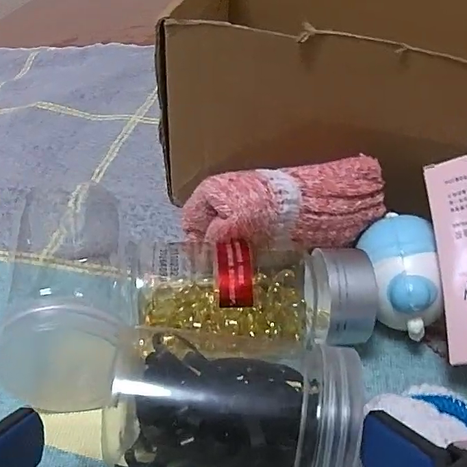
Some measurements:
Query: Suppose you trimmed away the left half of the picture. Would most of the pink sock roll at <321, 205> remain?
Result: yes
Query: With y pointing up, when moving the mouse from the pink sock roll at <321, 205> to the jar at <218, 415>, is the vertical offset negative or positive?
Result: negative
Query: Wedging a spacer between the jar at <218, 415> and the pink sock roll at <321, 205>, should it be placed just left or right of the pink sock roll at <321, 205> in the image?
Result: left
